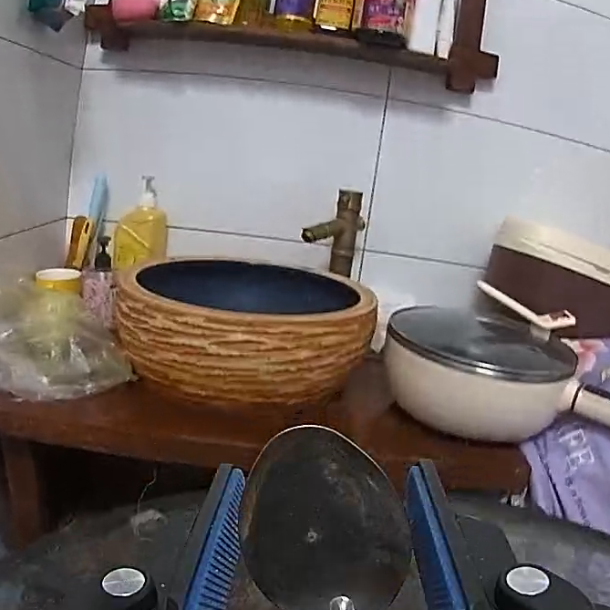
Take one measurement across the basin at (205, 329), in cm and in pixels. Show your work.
Real size ~ 33.7 cm
Edges: (116, 319), (366, 347)
Size in the image = sqrt((366 - 116)**2 + (347 - 319)**2) = 252 px
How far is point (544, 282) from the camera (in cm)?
86.0
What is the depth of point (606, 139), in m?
1.036
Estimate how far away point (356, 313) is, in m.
0.732
